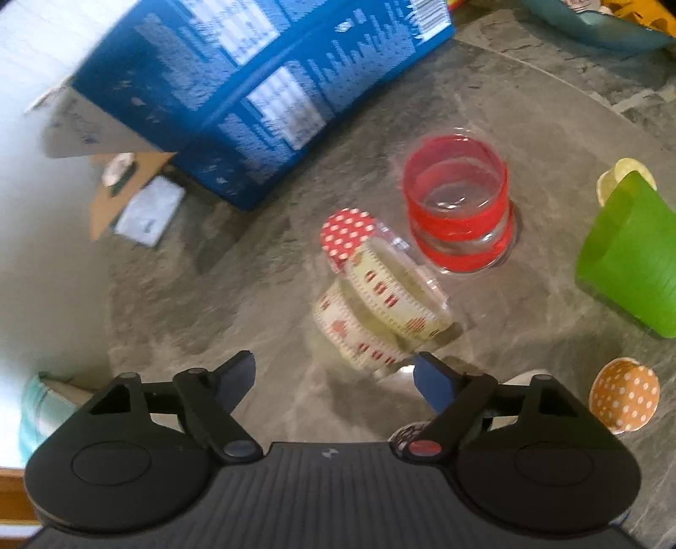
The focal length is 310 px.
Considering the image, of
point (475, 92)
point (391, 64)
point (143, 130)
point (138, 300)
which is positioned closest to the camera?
point (143, 130)

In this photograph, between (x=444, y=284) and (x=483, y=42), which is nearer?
(x=444, y=284)

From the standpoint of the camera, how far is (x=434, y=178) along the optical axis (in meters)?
0.146

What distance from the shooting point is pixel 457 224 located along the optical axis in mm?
146

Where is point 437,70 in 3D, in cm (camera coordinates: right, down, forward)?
(10.1, -21.0, 24.8)

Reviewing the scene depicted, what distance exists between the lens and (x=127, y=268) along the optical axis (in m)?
0.374

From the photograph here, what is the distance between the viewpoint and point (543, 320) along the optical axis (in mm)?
165

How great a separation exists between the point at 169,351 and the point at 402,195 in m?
0.271

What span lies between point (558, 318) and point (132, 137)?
0.300 metres

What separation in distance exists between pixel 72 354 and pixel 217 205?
0.521 meters

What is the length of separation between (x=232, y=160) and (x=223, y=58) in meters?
0.088

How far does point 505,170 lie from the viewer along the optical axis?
0.133 meters

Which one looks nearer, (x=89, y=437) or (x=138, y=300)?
(x=89, y=437)

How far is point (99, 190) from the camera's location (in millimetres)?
227

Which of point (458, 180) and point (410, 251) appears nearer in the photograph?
point (458, 180)

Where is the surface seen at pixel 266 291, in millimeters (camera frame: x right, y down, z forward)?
(-57, 8, 258)

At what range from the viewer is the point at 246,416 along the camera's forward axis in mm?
235

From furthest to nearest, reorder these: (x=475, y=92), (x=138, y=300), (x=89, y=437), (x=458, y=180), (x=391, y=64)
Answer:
(x=138, y=300), (x=391, y=64), (x=475, y=92), (x=458, y=180), (x=89, y=437)

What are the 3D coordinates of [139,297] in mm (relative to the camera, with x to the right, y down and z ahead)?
(-247, 18, 342)

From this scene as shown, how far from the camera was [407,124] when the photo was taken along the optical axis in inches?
9.64

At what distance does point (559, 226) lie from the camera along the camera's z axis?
173 millimetres

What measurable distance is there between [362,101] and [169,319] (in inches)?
11.75

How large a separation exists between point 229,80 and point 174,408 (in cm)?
20.7
